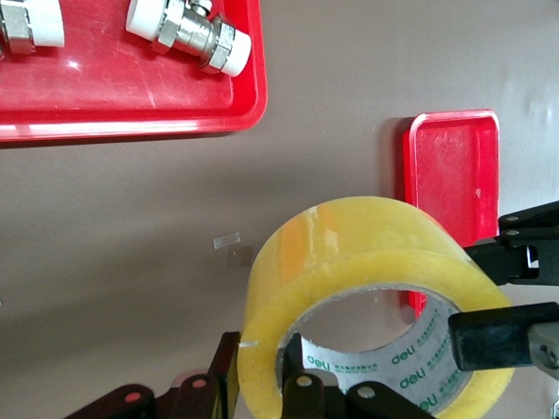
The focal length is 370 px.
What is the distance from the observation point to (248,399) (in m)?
0.14

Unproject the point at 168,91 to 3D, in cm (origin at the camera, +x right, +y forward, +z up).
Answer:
(-10.5, 35.0, 11.2)

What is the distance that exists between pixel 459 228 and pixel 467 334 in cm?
63.0

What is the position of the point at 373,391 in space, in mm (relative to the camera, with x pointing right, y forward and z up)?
(28, 107, -54)

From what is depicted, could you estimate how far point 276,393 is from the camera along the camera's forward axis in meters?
0.14

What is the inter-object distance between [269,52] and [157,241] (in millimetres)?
240

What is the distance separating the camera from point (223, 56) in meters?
0.34

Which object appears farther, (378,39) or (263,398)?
(378,39)

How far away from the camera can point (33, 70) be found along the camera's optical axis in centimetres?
28.8

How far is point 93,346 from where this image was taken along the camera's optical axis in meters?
0.33

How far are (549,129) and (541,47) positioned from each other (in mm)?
197

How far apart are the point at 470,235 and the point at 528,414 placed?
26.62 inches

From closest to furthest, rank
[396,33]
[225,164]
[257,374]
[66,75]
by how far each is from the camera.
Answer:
1. [257,374]
2. [66,75]
3. [225,164]
4. [396,33]

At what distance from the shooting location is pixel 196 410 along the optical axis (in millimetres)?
103

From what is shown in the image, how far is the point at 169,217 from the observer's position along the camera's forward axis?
36.4 cm

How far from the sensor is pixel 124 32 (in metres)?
0.32

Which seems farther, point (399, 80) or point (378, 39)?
point (399, 80)

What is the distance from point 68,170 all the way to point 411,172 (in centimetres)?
45.1

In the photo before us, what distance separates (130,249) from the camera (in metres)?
0.34

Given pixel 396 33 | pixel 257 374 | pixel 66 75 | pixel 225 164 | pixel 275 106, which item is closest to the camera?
pixel 257 374

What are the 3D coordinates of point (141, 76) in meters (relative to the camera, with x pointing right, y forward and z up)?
(-0.125, 0.335, 0.121)

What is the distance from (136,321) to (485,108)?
71.3cm

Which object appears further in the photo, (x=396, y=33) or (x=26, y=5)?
(x=396, y=33)
